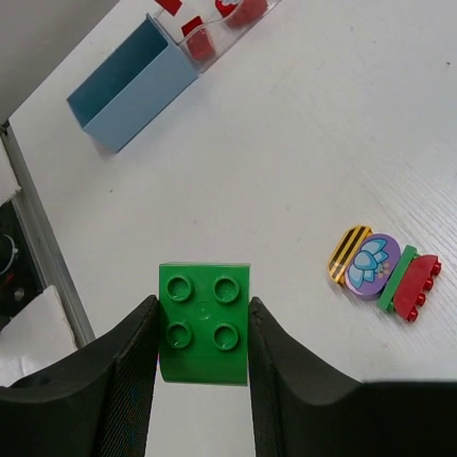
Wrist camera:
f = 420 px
Which is farther from the spot the photo was taken from, the light blue container or the red lego @ x=425, y=267?

The light blue container

Do you know how wide the red lego @ x=425, y=267 is? A rough figure will do.

1 inch

Measured side to side, is the light blue container larger than 3 inches?

Yes

Measure the light blue container for me, longest side. A rough figure will do.

6 inches

what's the real distance the light blue container @ x=147, y=71 to the red lego @ x=425, y=267
A rough figure will do.

16 inches

